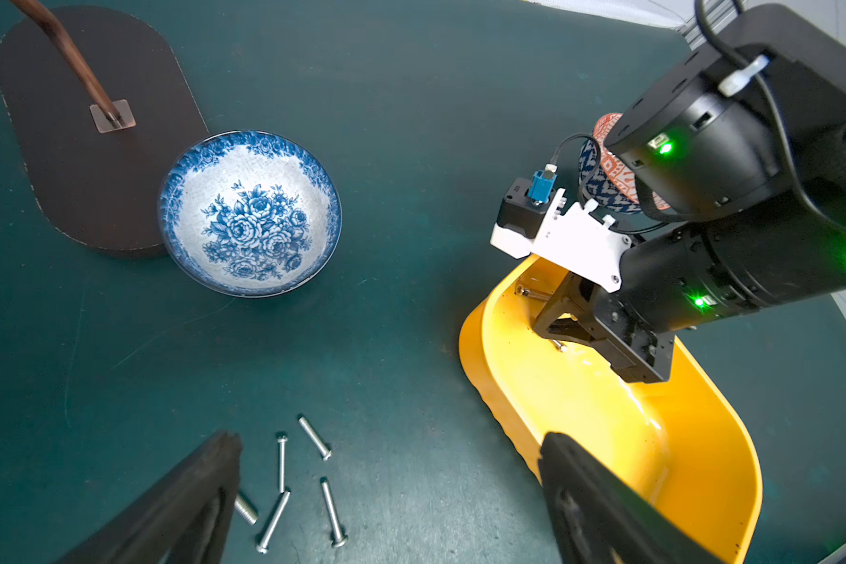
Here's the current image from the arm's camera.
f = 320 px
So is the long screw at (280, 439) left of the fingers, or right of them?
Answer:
left
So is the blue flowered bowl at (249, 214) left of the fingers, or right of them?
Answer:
left
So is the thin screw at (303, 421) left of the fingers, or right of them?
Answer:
left
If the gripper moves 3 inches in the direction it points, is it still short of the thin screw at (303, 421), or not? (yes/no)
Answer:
yes
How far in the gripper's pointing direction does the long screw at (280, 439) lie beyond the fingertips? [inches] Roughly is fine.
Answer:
3 inches
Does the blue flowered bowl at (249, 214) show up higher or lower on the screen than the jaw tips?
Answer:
higher
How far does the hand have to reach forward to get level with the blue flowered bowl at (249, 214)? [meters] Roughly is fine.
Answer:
0.19 meters
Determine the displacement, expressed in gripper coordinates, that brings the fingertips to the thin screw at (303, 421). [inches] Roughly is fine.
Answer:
3 inches to the left, 4 inches down and 4 inches forward
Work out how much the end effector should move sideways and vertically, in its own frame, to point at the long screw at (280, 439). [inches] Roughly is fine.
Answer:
3 inches to the left and 4 inches down
